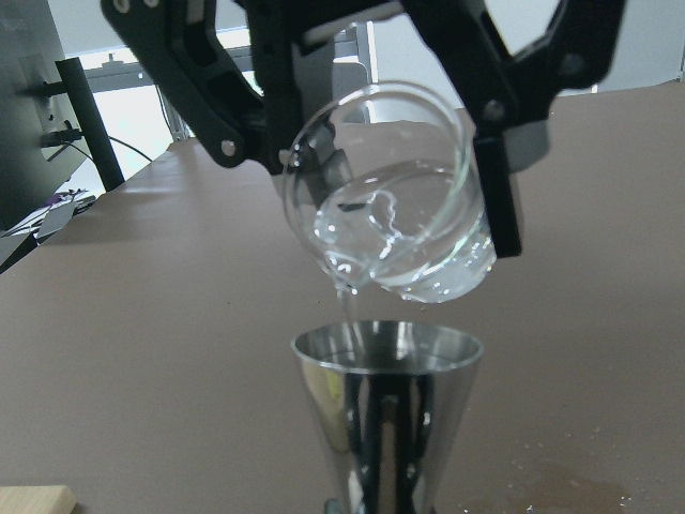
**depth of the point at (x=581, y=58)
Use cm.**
The range from the camera to the point at (x=581, y=58) is 10.4 cm.

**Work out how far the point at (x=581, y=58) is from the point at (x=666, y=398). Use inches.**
The segment joining the point at (x=581, y=58) and the point at (x=666, y=398) has a length of 12.1 in.

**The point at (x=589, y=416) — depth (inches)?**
From the lens, the point at (x=589, y=416) is about 12.7 in away.

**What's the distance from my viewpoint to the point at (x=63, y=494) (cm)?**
The camera is separated from the point at (x=63, y=494) by 30.5 cm.

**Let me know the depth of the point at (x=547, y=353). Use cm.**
The z-distance from the camera to the point at (x=547, y=353) is 38.1 cm.

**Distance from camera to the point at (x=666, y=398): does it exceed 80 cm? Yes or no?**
no

